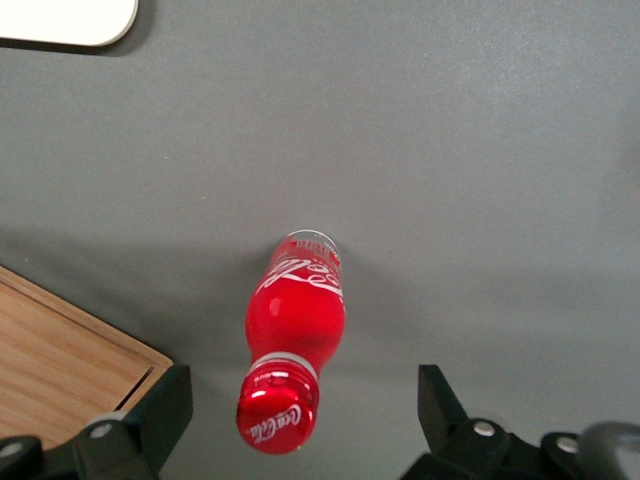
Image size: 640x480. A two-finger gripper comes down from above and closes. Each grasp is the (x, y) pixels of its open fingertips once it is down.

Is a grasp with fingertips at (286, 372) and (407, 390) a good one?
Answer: No

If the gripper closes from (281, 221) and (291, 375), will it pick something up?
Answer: No

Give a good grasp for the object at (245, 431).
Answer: [[221, 360], [345, 379]]

